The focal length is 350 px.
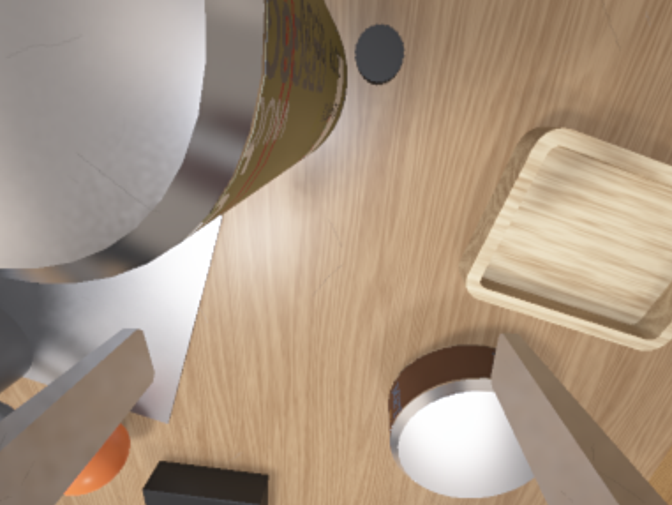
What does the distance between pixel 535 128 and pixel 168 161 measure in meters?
0.152

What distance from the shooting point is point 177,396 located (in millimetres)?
221

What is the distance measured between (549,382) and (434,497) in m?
0.222

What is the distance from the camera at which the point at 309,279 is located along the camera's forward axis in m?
0.181

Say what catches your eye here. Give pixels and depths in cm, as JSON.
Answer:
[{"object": "box", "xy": [207, 502], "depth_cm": 22.3}, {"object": "can", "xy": [103, 94], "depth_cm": 3.6}, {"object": "cap", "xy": [380, 53], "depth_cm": 12.6}, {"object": "tray", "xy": [605, 239], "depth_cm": 15.5}]

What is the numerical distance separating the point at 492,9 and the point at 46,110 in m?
0.149

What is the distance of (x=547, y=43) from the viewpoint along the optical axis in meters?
0.135

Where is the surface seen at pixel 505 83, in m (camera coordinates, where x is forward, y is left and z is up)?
(0.141, -0.067, 0.066)

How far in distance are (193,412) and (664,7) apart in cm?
30.0

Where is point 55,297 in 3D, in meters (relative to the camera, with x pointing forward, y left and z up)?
(0.198, 0.152, -0.026)

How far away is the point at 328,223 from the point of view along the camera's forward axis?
0.169m

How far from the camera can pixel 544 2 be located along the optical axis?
131mm

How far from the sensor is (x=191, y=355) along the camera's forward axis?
208mm

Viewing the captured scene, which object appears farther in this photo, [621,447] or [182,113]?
[621,447]

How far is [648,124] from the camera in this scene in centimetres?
14.0

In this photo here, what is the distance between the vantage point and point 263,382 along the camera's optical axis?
0.210 m
